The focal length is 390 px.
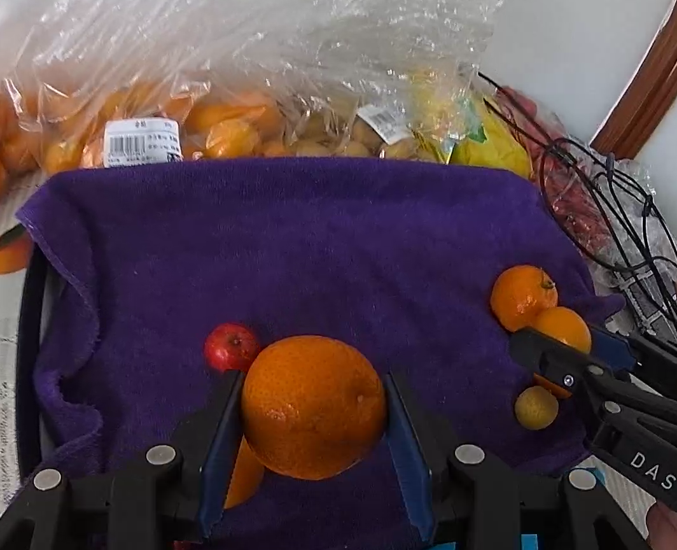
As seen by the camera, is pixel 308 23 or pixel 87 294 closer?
pixel 87 294

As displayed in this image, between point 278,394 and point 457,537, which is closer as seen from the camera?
point 457,537

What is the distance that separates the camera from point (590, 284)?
0.770 ft

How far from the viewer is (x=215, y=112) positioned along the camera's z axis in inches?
7.81

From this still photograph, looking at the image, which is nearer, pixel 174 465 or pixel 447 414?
pixel 174 465

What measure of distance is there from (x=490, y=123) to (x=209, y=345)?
0.925ft

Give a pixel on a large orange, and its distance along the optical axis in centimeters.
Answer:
[314,406], 9.2 centimeters

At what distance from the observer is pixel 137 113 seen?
18.9 cm

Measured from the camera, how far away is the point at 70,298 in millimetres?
152

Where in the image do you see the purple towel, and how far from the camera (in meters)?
(308,234), 0.229 meters

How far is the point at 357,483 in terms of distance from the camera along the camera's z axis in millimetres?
156

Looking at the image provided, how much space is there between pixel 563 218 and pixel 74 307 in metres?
0.350

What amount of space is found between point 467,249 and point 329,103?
134 mm

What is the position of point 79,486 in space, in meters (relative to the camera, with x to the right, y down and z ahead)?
(-0.054, 0.044, 0.060)

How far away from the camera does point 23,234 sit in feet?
0.576

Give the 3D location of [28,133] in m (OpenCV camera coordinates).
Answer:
(-0.196, -0.092, 0.180)

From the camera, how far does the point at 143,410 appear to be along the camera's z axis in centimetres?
14.7

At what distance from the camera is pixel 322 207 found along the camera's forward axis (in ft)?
0.790

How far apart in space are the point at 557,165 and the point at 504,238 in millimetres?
110
